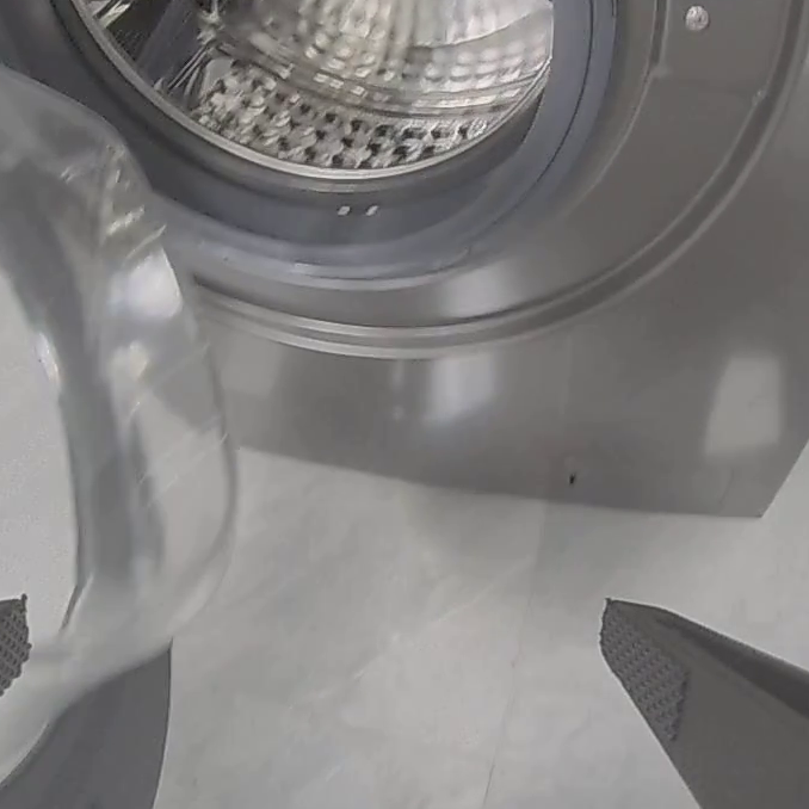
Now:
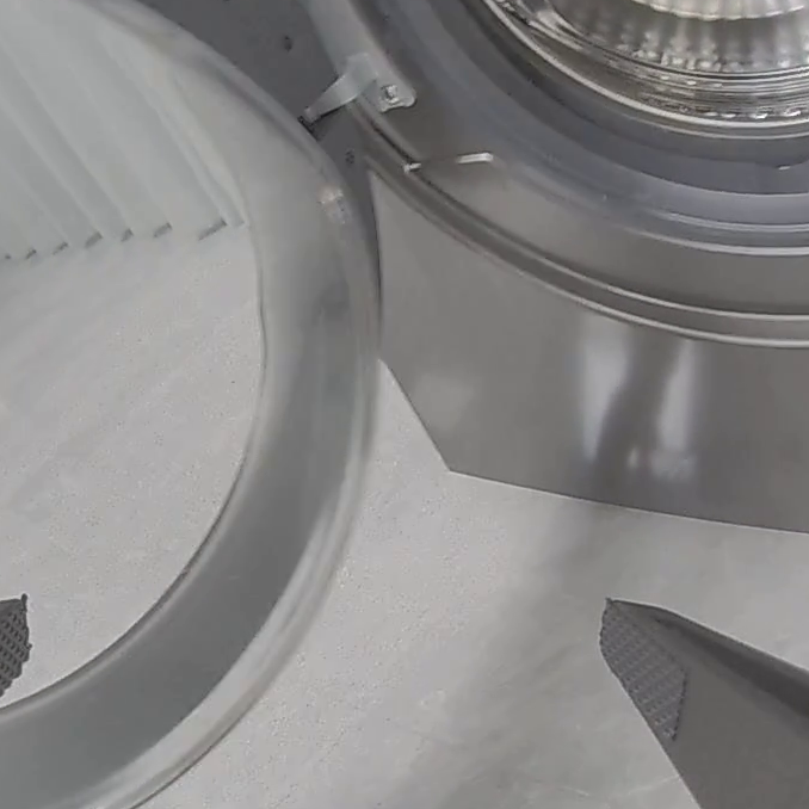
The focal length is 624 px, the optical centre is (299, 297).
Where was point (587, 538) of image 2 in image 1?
[289, 490]
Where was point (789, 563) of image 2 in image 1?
[449, 512]
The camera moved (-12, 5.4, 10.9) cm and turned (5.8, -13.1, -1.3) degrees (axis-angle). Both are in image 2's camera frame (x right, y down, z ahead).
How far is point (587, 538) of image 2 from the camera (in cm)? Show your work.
Match in image 1: (289, 490)
Lens distortion: too large to triangulate
Depth ≈ 48.8 cm
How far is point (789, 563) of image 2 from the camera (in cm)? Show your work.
Match in image 1: (449, 512)
Lens distortion: too large to triangulate
Depth ≈ 37.8 cm
